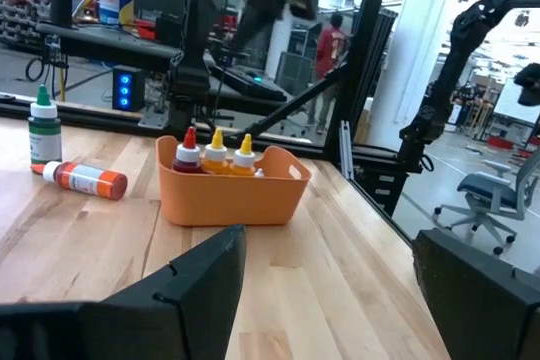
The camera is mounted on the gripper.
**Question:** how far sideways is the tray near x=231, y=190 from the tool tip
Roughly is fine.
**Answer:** left: 10 cm

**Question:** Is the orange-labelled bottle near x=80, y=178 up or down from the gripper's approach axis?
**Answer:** down

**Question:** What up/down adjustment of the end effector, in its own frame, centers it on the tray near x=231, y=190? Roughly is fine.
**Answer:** down: 10 cm

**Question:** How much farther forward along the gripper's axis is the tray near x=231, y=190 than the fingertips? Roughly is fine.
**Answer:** 29 cm

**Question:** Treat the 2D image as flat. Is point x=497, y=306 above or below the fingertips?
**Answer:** below

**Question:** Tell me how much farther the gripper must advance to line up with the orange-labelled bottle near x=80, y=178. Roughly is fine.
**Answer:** 31 cm

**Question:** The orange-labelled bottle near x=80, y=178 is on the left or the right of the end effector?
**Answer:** left

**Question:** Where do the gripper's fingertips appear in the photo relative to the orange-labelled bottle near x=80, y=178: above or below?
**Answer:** below

